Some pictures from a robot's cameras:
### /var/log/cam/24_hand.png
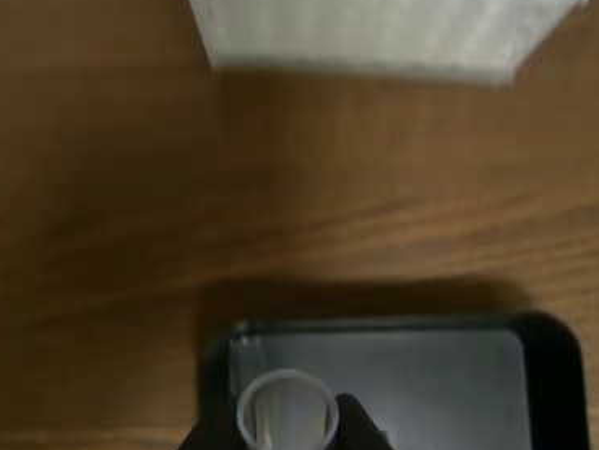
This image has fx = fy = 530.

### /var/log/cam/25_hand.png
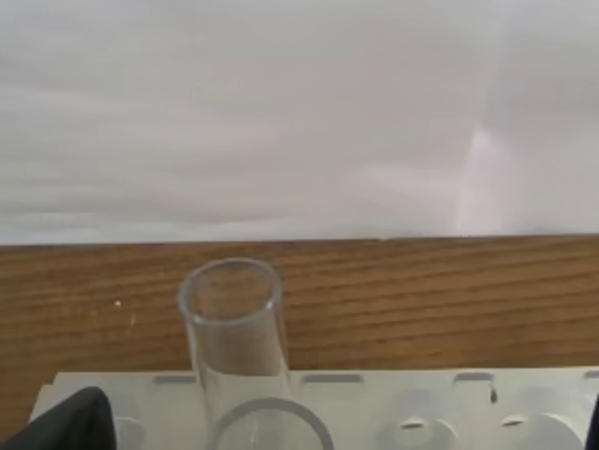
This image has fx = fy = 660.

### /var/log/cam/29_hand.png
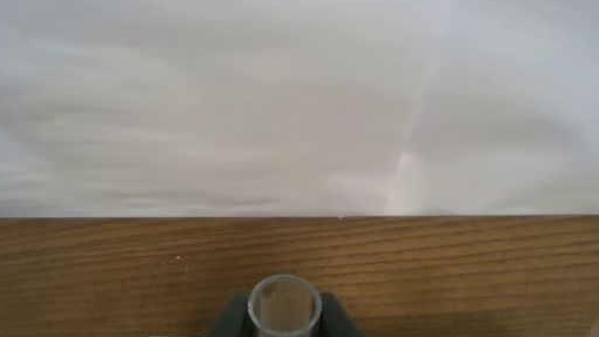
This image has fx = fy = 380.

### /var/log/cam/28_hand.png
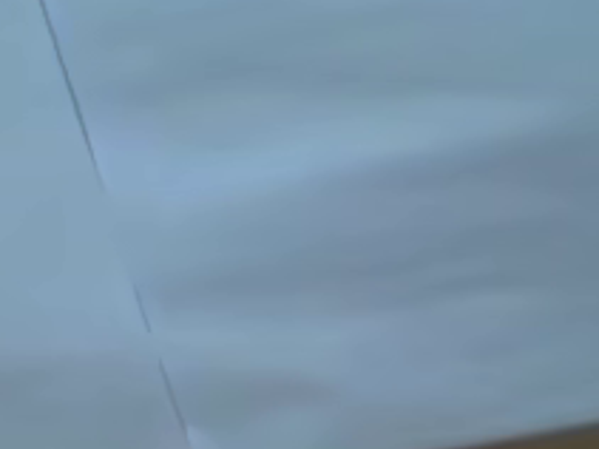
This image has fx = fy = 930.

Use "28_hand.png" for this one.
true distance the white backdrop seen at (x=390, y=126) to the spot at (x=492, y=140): 2.3 inches
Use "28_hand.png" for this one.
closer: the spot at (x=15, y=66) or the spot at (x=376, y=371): The spot at (x=15, y=66)
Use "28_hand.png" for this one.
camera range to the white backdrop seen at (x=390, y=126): 21.7 inches
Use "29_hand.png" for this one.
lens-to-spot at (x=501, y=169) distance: 11.0 inches
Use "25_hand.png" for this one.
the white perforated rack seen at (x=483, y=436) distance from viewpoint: 5.2 inches
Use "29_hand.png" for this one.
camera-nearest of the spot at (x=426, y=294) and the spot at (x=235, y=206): The spot at (x=426, y=294)
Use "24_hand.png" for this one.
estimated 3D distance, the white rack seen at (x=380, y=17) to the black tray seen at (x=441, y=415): 8.3 inches
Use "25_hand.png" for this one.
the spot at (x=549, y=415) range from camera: 5.3 inches
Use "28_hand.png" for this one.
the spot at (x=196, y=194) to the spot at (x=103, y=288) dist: 3.5 inches
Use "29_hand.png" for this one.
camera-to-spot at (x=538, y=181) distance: 11.4 inches
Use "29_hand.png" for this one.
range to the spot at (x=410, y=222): 11.6 inches
